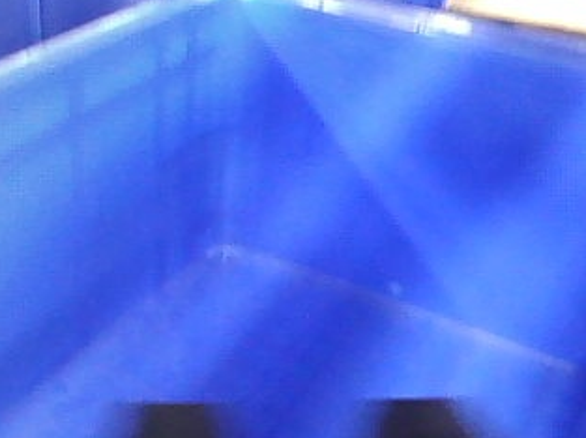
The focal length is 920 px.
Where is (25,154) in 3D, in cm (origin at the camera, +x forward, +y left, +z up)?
(36.9, 10.8, 2.6)

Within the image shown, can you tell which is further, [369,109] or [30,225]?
[369,109]

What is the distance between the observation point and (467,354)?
0.479 m

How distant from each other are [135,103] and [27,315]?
10.8 cm

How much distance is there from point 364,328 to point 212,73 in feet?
0.517

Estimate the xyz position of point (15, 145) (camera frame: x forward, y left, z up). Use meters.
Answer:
(0.363, 0.109, 0.029)

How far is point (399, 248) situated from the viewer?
50.5cm

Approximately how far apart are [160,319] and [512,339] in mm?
188

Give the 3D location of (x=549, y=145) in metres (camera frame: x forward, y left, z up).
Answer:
(0.439, -0.123, 0.035)

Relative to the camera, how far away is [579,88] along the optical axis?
42.2 centimetres

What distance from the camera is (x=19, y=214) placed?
14.88 inches

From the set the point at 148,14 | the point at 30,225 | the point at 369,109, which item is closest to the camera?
the point at 30,225

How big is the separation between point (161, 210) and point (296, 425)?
13.5cm

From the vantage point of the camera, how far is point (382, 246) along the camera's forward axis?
1.670 feet

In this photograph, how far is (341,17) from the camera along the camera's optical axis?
18.07 inches

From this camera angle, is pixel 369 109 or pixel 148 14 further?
pixel 369 109

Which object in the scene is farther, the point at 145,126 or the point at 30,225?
the point at 145,126

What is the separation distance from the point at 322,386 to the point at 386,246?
96 millimetres

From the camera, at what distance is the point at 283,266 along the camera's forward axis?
1.762 feet

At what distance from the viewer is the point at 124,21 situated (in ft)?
1.366

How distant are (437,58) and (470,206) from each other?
8.0 centimetres

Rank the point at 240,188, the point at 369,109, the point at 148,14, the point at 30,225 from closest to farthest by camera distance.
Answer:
the point at 30,225, the point at 148,14, the point at 369,109, the point at 240,188

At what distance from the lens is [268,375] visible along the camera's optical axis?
45.4 centimetres
